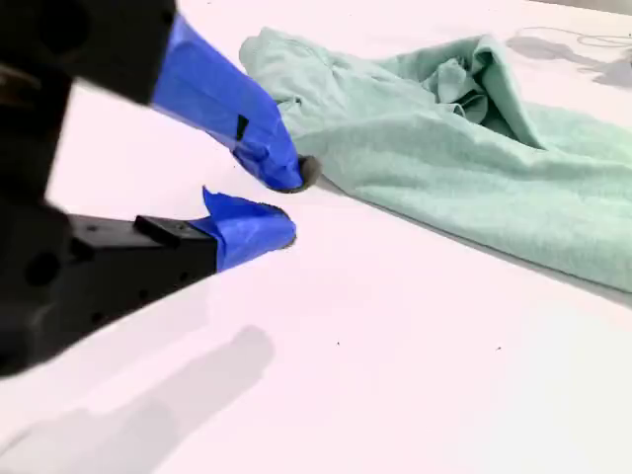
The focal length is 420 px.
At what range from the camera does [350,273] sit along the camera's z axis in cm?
18.3

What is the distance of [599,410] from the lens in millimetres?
136

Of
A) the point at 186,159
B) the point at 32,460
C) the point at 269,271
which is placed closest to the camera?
the point at 32,460

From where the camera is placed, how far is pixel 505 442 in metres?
0.127

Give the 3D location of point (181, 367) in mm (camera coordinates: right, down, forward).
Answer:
(-53, 52, 144)

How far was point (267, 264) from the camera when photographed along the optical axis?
18.6 centimetres

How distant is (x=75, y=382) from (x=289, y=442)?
0.239 feet

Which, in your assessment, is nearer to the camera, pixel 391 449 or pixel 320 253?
pixel 391 449

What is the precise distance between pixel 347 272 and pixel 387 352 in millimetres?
44

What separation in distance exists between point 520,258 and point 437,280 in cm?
4.2

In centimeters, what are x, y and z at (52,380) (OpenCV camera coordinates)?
(-9.2, 5.4, 14.0)

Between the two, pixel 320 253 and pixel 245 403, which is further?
pixel 320 253

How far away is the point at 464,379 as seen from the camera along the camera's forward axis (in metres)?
0.143

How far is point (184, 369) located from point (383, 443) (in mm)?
69

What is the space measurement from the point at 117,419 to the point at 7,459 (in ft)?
0.092

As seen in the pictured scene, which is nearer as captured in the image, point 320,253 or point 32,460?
point 32,460

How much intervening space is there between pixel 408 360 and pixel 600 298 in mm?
87

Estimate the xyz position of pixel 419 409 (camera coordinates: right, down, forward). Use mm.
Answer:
(25, 62, 135)

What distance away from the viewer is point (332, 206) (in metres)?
0.221

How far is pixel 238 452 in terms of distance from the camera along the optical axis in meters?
0.123

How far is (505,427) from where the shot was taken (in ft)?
0.430

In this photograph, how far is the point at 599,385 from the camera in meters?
0.143

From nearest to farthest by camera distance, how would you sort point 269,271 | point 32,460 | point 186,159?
point 32,460, point 269,271, point 186,159
